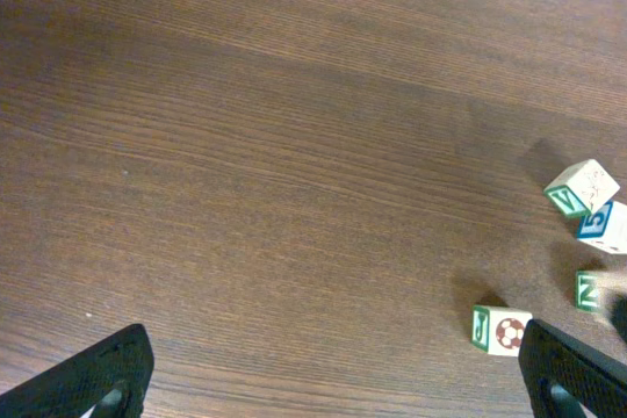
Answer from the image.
### How far forward, along the gripper's axis, is the soccer-ball block at x=498, y=323 from the tips of the jaws (centimeters)?
12.8 centimetres

### The soccer-ball block at x=498, y=323 sits on which side of the fingers, left or right?
right

